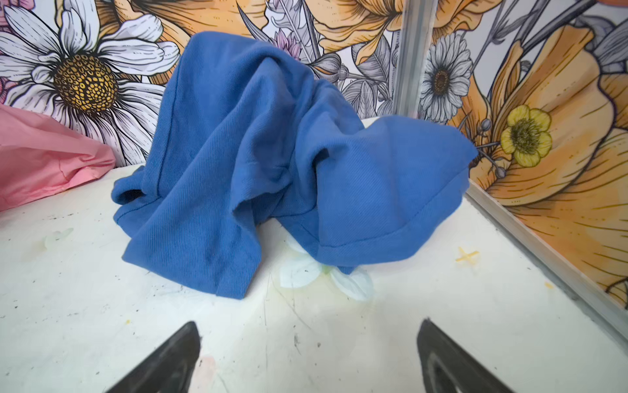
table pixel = (101, 306)
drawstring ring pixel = Not in frame
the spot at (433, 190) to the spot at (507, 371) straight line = 11.6 cm
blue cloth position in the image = (271, 163)
